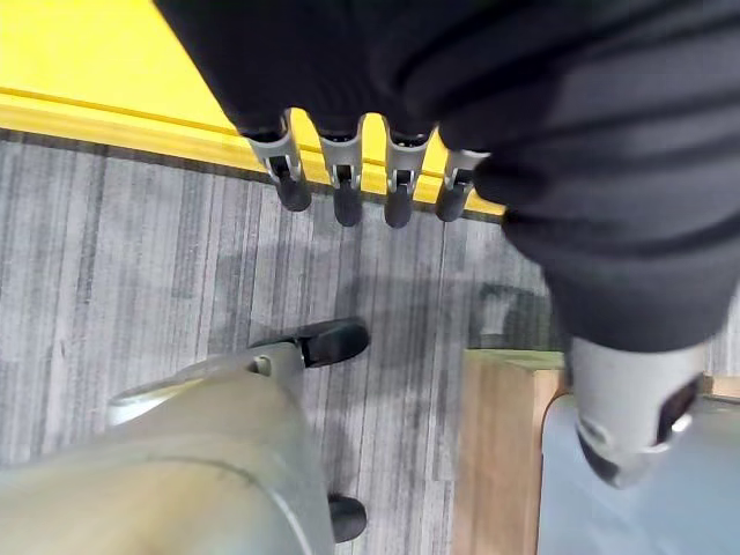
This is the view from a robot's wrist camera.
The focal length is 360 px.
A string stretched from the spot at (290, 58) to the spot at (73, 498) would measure 120 mm.
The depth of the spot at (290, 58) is 71 mm.
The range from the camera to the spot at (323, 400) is 580 mm.
